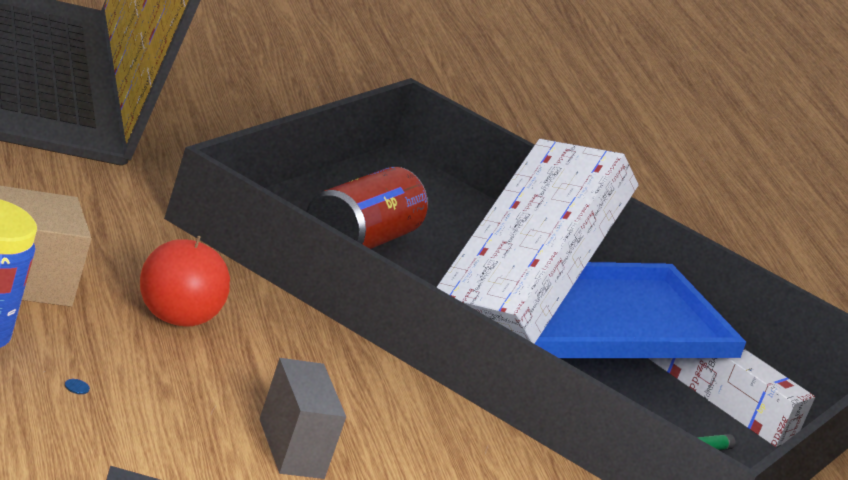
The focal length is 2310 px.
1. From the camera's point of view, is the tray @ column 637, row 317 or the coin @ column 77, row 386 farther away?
tray
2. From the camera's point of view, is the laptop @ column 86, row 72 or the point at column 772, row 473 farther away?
laptop @ column 86, row 72
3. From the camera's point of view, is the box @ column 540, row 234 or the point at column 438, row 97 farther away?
point at column 438, row 97
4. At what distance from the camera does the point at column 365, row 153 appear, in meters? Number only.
2.40
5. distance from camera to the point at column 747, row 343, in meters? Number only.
2.28
